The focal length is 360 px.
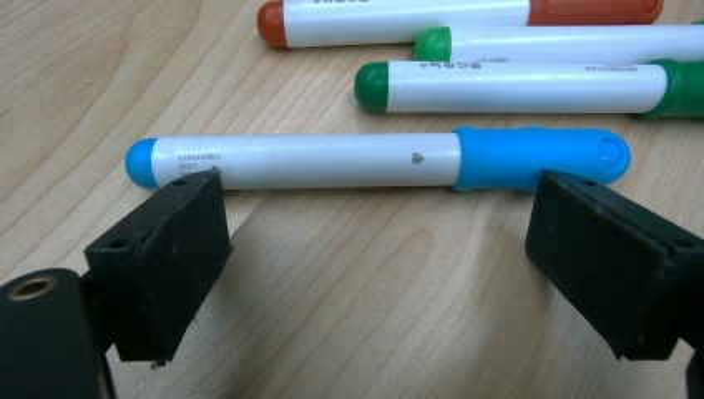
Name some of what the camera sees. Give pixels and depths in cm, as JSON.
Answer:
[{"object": "blue marker", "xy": [374, 158], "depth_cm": 9.3}]

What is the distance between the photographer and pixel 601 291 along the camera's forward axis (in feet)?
0.22

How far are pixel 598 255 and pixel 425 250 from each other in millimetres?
41

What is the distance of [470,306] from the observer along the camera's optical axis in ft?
0.30

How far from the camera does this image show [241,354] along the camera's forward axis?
8.8cm

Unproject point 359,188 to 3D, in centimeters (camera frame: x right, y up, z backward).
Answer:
(0.2, 0.3, -10.6)

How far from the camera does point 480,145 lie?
0.09m

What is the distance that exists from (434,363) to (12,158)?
13.6 cm

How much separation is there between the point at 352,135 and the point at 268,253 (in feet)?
0.13

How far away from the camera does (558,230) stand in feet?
0.26

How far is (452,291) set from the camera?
0.309 feet

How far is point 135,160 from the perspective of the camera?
0.10m

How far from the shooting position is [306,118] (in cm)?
11.6

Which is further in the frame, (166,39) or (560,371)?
(166,39)

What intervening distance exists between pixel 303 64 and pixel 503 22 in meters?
0.07

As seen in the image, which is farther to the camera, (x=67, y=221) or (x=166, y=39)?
(x=166, y=39)

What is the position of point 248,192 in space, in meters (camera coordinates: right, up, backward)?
(-0.030, 0.002, -0.106)

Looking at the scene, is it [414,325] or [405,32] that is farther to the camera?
[405,32]
